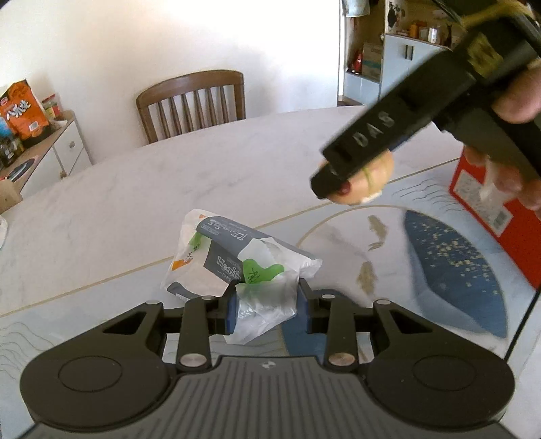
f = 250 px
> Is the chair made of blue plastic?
No, the chair is brown and wooden.
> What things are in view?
A black gripper, a crumpled white package, a round orange-tan item, a red box, a table, a wooden chair, cabinets and part of a hand are in view.
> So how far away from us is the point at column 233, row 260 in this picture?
140 millimetres.
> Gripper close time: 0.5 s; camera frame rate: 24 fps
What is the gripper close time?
The gripper close time is 0.5 s.
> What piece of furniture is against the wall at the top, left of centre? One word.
Chair
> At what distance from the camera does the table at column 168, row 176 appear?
355 millimetres.
